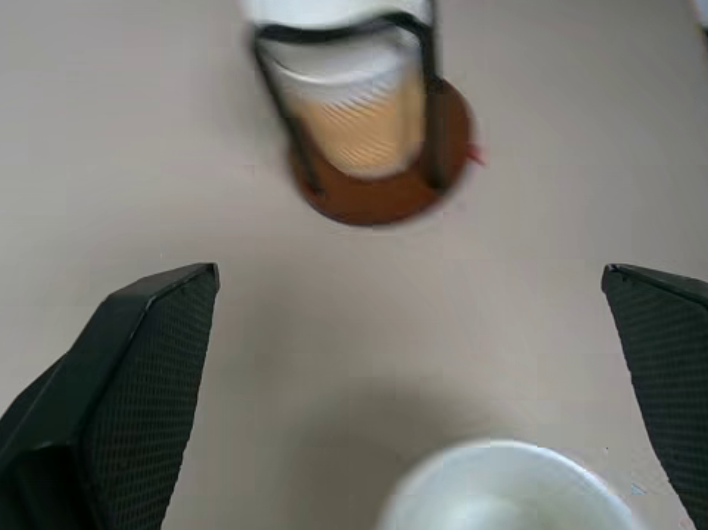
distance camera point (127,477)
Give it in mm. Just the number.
68
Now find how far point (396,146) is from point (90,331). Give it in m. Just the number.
0.218
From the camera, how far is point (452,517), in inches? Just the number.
8.6
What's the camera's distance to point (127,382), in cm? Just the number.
6.7
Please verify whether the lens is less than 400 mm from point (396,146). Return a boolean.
True
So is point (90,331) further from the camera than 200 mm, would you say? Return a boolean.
False
